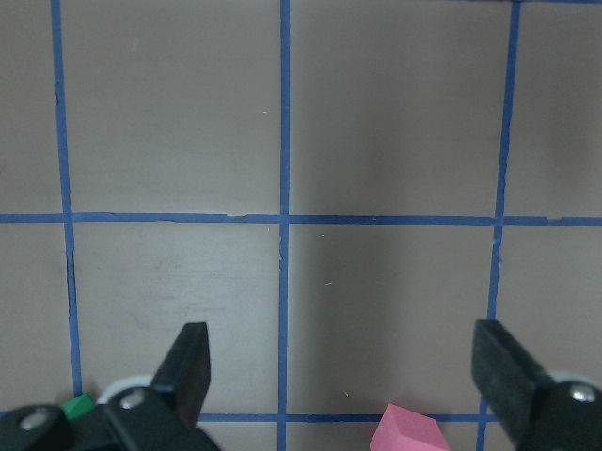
<question>What's the depth of point <282, 54> in this frame, in cm? Reply in plain English.</question>
<answer>46.3 cm or so.</answer>
<question>What depth would a depth sensor at the camera report for point <352, 332>, in cm? Reply in plain English.</question>
<answer>The camera is 50.7 cm from point <352, 332>.</answer>
<question>I'd like the distance from the camera to point <447, 28>. Answer in cm. Reply in plain English.</question>
<answer>Close to 46.2 cm.</answer>
<question>Say the depth of point <86, 131>. Answer in cm. Reply in plain English.</question>
<answer>It's roughly 47.2 cm from the lens.</answer>
<question>Give me the direct distance from point <360, 424> to point <263, 370>. Answer in cm. Reply in plain English.</question>
<answer>Roughly 13.3 cm in a straight line.</answer>
